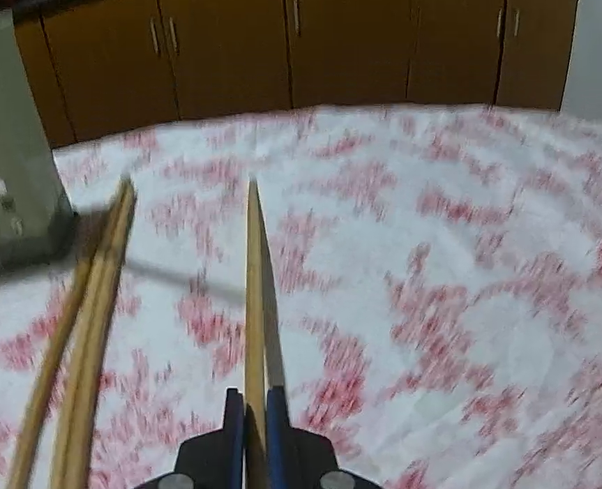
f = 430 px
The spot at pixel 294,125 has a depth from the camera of 13.9 inches.
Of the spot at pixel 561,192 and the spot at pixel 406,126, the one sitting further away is the spot at pixel 406,126.
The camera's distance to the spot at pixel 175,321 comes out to 7.5 inches.
